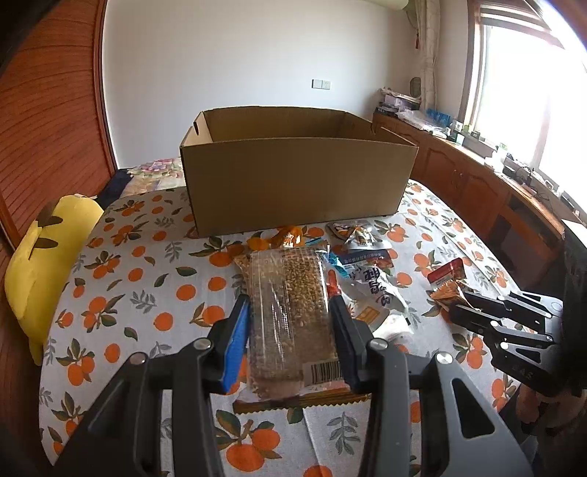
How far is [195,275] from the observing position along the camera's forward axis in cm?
22.5

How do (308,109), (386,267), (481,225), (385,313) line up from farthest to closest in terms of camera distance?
(481,225)
(308,109)
(386,267)
(385,313)

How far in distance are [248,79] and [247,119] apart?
5.158ft

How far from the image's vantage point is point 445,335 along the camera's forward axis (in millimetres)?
184

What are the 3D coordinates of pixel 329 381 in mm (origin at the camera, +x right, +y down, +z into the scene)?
(18, 64, 90)

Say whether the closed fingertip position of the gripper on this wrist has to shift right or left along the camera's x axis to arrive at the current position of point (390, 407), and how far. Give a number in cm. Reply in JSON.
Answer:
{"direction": "right", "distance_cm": 2.7}

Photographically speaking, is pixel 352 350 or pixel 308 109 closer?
pixel 352 350

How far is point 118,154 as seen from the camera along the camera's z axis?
151.5 cm

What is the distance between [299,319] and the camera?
0.348 ft

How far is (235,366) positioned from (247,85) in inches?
78.45

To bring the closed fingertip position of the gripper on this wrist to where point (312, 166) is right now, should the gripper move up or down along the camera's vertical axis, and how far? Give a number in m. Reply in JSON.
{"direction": "up", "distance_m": 0.120}

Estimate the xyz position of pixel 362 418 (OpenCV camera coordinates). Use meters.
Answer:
(0.055, 0.136, 0.129)

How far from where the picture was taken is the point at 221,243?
0.871 feet

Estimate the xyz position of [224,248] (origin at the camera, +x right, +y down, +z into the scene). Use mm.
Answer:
(-80, 6, 260)

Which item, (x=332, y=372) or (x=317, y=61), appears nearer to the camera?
(x=332, y=372)

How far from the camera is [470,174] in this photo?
1038mm

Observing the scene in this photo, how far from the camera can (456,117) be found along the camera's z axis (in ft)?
4.24

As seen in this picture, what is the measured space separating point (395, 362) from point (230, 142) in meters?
0.21

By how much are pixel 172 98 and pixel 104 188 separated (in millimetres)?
1171

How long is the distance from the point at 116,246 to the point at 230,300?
0.640ft

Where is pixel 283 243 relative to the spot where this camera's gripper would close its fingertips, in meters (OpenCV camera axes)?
(-0.009, -0.035, 0.112)

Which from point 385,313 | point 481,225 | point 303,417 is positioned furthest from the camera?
point 481,225

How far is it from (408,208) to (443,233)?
0.08m

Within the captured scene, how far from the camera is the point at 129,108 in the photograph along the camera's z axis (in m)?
1.28

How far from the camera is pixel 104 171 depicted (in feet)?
2.40

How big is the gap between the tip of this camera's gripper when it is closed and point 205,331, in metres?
0.10

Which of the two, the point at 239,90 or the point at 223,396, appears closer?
the point at 223,396
